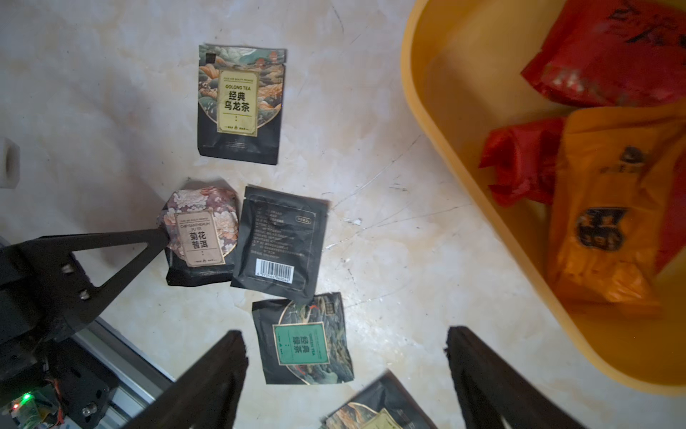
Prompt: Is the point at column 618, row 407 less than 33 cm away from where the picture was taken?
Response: yes

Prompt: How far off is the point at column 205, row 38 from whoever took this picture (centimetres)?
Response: 22.1 cm

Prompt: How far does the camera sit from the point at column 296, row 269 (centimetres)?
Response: 22.5 cm

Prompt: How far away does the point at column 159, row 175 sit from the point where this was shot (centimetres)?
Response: 24.1 cm

